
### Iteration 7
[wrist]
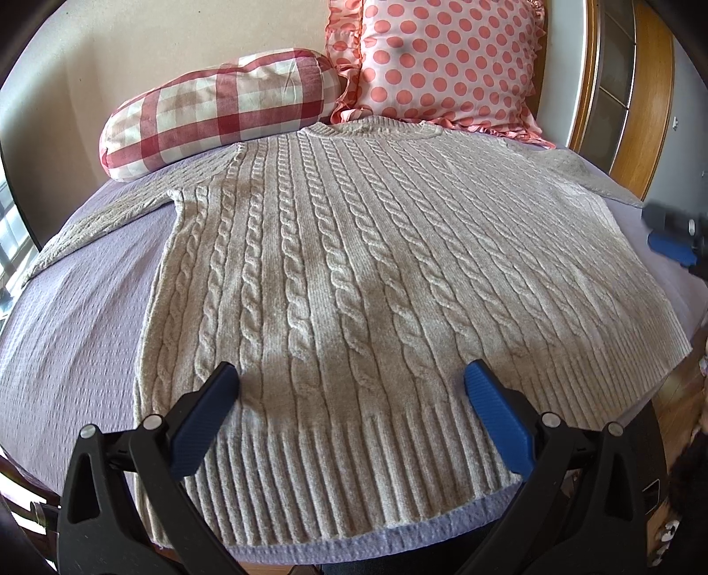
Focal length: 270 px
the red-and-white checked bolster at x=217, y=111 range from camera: 11.5 in.

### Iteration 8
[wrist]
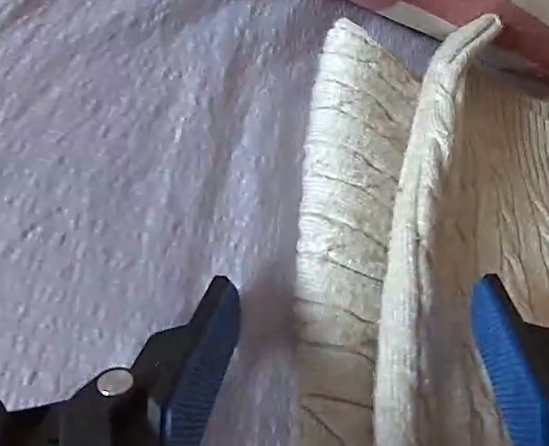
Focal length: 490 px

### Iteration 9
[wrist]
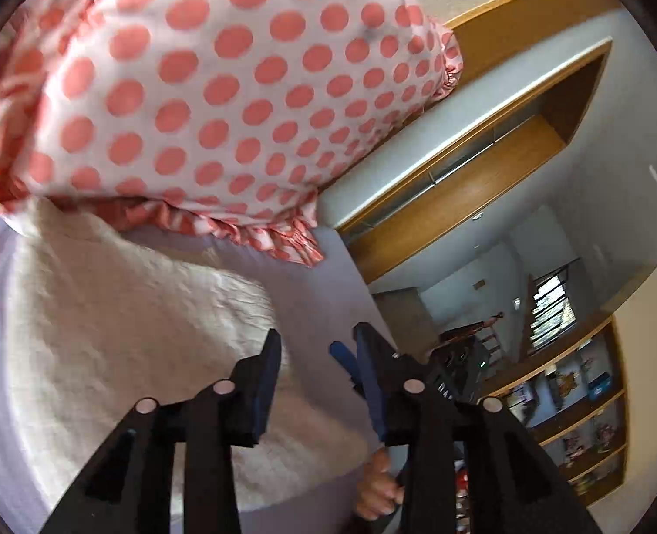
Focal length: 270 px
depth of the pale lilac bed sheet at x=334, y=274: 19.8 in.
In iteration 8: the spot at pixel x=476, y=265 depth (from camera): 6.2 in.
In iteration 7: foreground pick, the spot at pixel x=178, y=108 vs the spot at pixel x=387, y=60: The spot at pixel x=178, y=108.
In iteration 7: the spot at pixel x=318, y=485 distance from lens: 2.9 in.
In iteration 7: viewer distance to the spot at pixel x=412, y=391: 3.9 in.
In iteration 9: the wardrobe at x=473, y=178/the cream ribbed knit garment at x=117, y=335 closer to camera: The cream ribbed knit garment.
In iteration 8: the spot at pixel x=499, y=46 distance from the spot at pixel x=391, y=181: 4.0 in.
